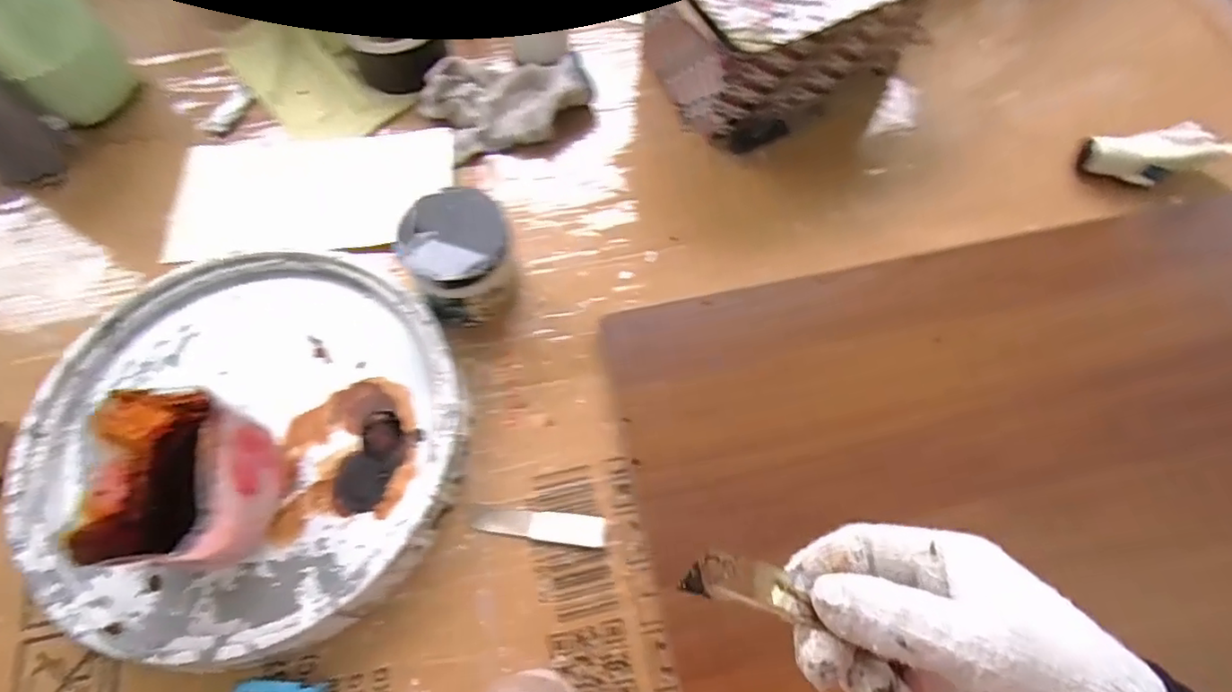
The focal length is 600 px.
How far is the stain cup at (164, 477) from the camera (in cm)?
37.7
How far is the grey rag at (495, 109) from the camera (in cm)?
56.7
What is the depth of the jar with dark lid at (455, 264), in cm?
46.4
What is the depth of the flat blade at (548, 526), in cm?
43.4
